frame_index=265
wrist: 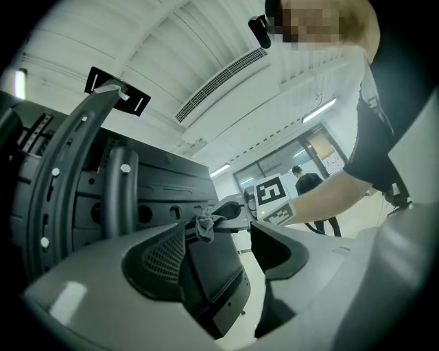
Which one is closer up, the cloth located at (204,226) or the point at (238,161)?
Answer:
The cloth located at (204,226)
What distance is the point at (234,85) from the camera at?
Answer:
1.04 m
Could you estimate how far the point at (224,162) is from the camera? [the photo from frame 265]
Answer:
3.51 m
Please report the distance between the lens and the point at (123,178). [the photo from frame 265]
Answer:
0.11 m
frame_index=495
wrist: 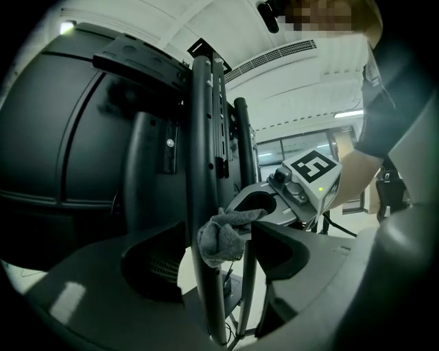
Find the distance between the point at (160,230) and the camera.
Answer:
0.06 m
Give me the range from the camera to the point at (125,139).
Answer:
0.15 m
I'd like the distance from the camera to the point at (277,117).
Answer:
2.54 m
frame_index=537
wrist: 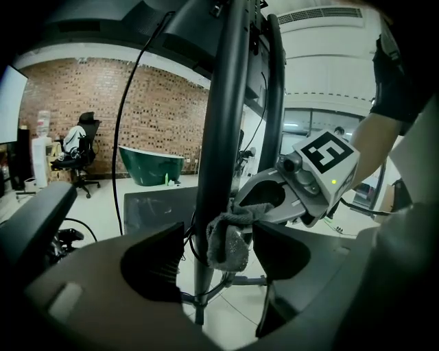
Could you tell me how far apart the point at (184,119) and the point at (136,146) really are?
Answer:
1.28 m
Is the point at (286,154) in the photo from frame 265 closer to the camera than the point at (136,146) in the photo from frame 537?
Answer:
No
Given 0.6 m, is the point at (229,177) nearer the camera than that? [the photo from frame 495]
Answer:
Yes
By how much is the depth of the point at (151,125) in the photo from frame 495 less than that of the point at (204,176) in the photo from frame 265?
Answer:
0.37 m
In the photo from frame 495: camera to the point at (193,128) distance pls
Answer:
0.16 m
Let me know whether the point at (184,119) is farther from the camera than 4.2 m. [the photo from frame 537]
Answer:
No
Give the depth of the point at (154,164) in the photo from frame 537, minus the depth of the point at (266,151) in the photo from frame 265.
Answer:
-1.65 m
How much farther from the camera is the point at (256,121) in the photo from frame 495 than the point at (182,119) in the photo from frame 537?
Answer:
0.56 m
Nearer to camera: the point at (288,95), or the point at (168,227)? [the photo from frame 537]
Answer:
The point at (168,227)
